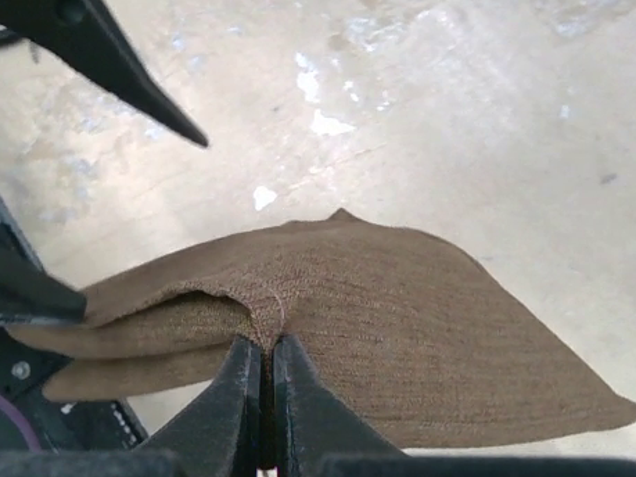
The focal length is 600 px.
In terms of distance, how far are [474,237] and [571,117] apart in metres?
0.101

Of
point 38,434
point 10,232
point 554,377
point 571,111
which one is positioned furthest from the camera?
point 10,232

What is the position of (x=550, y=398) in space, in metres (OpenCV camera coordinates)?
(0.077, 0.053, 0.202)

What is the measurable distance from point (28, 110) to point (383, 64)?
0.967 ft

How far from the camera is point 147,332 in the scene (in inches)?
7.62

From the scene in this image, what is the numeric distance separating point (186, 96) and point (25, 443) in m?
0.302

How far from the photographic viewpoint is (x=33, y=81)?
0.501 meters

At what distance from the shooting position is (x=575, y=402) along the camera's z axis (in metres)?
0.206

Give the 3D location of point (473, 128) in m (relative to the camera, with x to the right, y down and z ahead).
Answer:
(0.106, -0.075, 0.429)

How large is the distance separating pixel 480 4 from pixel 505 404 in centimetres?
33.1

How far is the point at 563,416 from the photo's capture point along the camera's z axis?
0.666ft

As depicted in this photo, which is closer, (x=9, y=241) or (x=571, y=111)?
(x=571, y=111)

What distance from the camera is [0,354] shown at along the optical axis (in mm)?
462

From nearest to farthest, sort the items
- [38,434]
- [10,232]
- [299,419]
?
[299,419] → [38,434] → [10,232]

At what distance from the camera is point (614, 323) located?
1.300ft

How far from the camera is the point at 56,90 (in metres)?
0.495

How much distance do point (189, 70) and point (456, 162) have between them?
8.53 inches

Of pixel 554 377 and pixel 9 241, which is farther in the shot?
pixel 9 241

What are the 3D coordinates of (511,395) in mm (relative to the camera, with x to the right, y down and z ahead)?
(62, 51, 195)

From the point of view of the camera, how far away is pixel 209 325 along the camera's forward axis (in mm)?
171

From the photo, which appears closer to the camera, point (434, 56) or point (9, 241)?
point (434, 56)

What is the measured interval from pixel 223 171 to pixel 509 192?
0.673 ft

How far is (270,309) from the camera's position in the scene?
153 millimetres
